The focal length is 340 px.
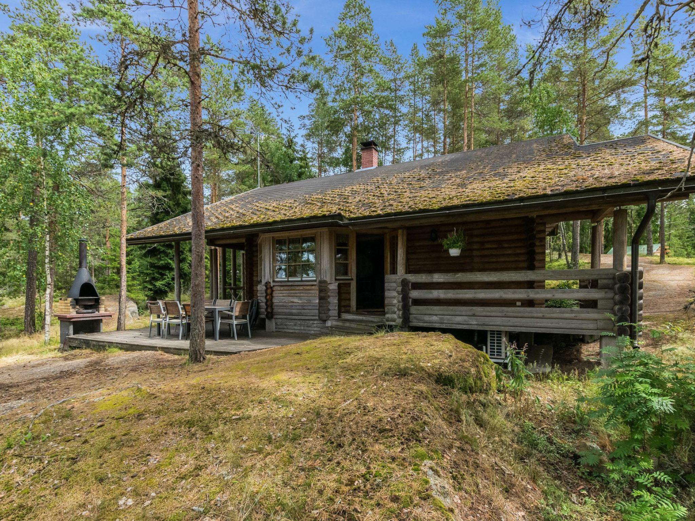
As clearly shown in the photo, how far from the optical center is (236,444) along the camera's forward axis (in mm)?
2318

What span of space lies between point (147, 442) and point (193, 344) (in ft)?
9.82

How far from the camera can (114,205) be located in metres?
17.6

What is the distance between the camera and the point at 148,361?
604 cm

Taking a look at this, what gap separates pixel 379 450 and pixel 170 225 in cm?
997

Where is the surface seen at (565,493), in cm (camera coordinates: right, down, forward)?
(145, 155, 225)

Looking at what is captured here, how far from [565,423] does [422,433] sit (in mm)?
1755

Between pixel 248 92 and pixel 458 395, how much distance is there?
6.40 m

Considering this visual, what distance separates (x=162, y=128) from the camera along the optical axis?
20.3 ft

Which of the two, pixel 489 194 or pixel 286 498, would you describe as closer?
pixel 286 498

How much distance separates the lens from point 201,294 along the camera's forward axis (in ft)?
17.0

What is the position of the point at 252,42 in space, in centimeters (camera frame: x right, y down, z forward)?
(-150, -344, 537)

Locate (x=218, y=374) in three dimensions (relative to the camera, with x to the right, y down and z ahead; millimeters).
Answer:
(-1474, 1304, 3879)

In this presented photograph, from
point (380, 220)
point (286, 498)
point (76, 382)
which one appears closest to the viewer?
point (286, 498)

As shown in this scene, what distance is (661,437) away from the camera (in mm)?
2377

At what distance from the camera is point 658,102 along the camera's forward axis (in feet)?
53.3

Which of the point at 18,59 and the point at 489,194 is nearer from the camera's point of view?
the point at 489,194

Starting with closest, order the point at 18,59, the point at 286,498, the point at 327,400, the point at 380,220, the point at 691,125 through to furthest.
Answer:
the point at 286,498 → the point at 327,400 → the point at 380,220 → the point at 18,59 → the point at 691,125

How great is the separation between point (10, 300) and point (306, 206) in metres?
26.5

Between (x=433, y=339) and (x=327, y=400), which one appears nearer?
(x=327, y=400)

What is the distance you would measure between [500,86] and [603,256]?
11.9 metres

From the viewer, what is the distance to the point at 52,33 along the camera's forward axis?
11922mm

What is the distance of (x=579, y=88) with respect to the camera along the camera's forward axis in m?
15.4
